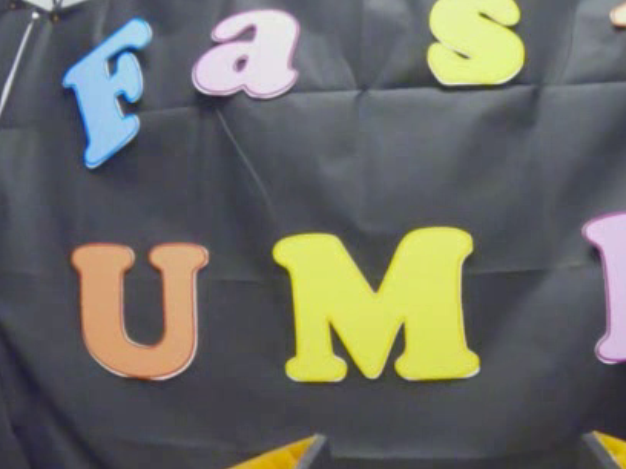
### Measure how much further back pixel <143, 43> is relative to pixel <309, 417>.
Approximately 6.0 in

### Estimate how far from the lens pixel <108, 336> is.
Approximately 35.8 in

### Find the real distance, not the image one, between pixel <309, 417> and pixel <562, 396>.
Approximately 17.5 in

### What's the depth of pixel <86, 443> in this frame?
Approximately 35.7 in

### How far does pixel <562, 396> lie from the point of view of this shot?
Approximately 28.6 in

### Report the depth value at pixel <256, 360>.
Approximately 33.4 in

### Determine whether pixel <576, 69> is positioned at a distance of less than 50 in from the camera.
Yes

